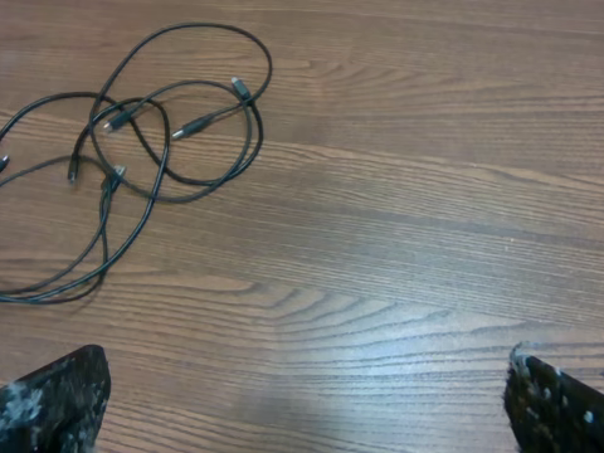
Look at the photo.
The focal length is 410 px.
The point at column 1, row 55 lies at roughly 52.7cm from the camera.
Relative to the camera, the point at column 443, row 318 sits at a depth of 36.9cm.
The point at column 40, row 244 lies at a distance from the point at column 488, row 73 of about 53.2cm.
From the lens, the point at column 68, row 368 is about 8.1cm away.
The distance separating the point at column 68, row 368 and the point at column 585, row 298 is roughly 42.6cm.
